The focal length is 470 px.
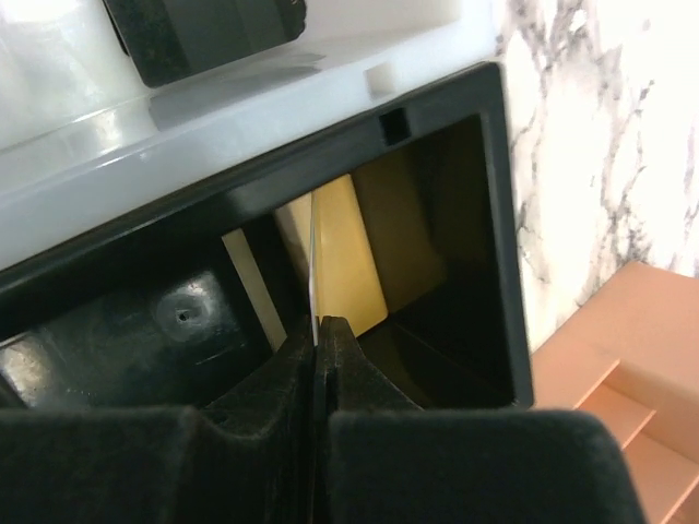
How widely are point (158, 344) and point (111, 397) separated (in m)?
0.02

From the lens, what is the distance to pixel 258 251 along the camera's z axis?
175mm

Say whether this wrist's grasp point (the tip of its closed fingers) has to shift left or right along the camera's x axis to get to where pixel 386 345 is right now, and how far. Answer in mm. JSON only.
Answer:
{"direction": "right", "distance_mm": 24}

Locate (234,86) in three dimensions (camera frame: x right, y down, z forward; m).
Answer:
(-0.027, -0.040, 0.109)

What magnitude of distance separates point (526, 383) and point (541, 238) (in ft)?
0.44

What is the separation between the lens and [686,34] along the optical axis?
0.29 m

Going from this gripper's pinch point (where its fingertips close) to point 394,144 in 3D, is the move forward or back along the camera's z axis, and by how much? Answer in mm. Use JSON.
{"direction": "back", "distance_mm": 47}

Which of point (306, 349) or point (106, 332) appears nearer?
point (306, 349)

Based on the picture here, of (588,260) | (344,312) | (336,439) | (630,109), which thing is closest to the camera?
(336,439)

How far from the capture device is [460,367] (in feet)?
0.59

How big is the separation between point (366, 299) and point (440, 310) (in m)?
0.04

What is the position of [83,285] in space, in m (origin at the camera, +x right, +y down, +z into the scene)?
(-0.045, 0.004, 0.079)

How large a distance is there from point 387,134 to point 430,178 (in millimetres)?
43

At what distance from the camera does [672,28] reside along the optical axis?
11.00 inches

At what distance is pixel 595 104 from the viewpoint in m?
0.26

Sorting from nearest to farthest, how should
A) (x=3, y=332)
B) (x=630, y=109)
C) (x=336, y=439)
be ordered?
(x=336, y=439), (x=3, y=332), (x=630, y=109)

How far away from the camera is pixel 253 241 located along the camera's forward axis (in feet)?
0.57

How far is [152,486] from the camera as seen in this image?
1.19 inches

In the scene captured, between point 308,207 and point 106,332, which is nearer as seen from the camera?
point 106,332

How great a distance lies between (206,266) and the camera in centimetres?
16.7

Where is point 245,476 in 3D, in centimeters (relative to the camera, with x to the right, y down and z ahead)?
(-1.0, 2.1, 4.7)

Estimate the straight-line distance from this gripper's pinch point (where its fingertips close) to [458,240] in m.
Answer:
0.05

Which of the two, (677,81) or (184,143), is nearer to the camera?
(184,143)

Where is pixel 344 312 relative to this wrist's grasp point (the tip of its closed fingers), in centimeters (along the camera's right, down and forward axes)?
(0.6, 0.2, 5.4)

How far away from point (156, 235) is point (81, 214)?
1.2cm

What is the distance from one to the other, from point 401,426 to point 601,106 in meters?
0.29

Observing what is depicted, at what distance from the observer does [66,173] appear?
7.4 cm
